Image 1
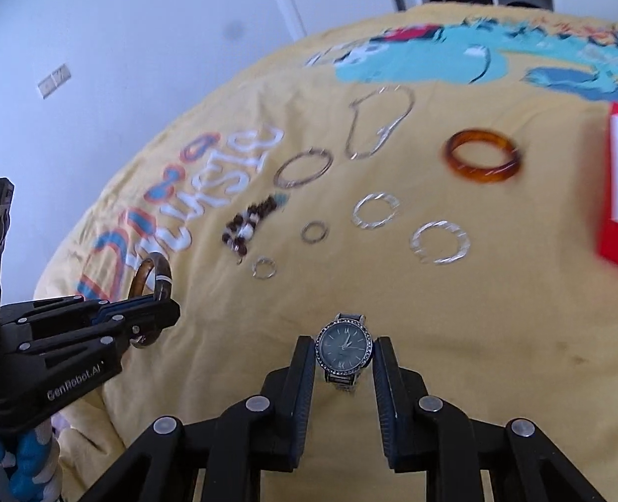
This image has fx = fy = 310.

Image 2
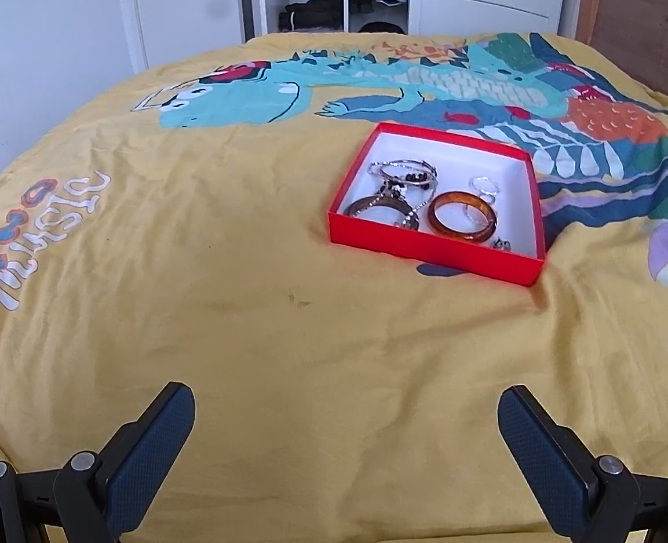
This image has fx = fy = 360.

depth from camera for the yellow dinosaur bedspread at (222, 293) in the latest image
About 30.4 centimeters.
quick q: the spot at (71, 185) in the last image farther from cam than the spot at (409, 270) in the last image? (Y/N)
Y.
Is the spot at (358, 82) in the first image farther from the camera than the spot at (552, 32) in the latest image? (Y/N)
N.
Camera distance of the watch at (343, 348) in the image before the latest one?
About 11.1 centimeters.
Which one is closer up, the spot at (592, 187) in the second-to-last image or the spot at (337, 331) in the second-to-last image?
The spot at (337, 331) in the second-to-last image.
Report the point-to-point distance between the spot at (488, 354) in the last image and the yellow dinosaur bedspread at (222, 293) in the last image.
About 22.6 centimeters.
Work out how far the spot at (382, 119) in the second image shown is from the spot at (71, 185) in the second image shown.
About 53.1 centimeters.
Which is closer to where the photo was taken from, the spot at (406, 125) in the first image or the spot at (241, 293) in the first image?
The spot at (241, 293) in the first image.
